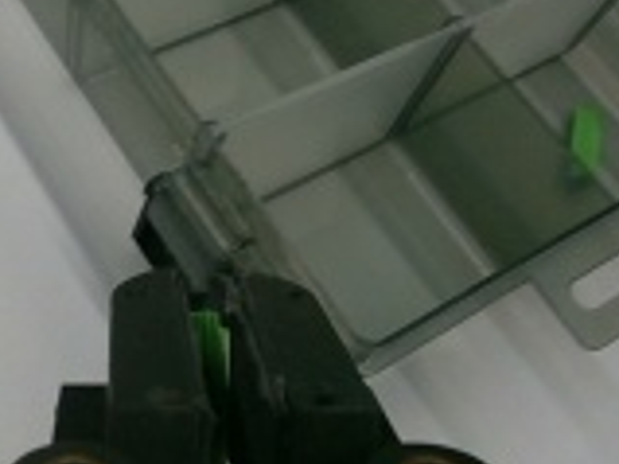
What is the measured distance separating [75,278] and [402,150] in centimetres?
8.8

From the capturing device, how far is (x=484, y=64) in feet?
0.611

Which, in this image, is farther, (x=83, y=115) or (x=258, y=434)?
(x=83, y=115)

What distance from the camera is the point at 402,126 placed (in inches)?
8.44

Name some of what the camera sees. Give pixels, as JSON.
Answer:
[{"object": "box", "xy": [585, 142]}]

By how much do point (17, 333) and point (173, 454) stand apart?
0.353 feet

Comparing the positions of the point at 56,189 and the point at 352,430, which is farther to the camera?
the point at 56,189

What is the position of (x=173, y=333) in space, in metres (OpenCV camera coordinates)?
(-0.014, 0.011, 0.088)

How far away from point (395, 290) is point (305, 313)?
0.109 metres

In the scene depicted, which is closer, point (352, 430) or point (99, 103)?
point (352, 430)

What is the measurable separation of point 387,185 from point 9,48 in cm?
9.8

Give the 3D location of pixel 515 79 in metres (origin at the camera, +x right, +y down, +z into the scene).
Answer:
(0.053, -0.040, 0.243)

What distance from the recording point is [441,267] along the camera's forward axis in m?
0.208

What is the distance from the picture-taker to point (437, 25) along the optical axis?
0.194m

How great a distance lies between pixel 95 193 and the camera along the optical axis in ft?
0.625

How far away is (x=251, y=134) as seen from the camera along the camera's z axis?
0.167 metres

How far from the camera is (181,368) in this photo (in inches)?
3.18

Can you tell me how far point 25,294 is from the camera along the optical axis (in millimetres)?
174
